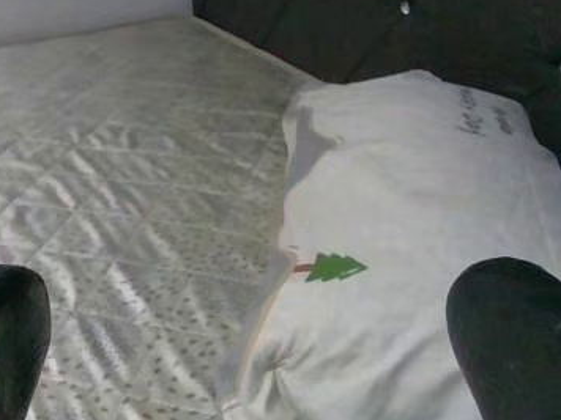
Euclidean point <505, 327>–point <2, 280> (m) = 0.070
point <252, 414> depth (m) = 0.507
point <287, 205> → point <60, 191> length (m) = 0.378
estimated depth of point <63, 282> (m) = 0.703
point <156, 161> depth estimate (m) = 0.958
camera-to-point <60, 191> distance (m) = 0.871
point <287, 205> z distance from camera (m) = 0.658
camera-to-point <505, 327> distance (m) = 0.088
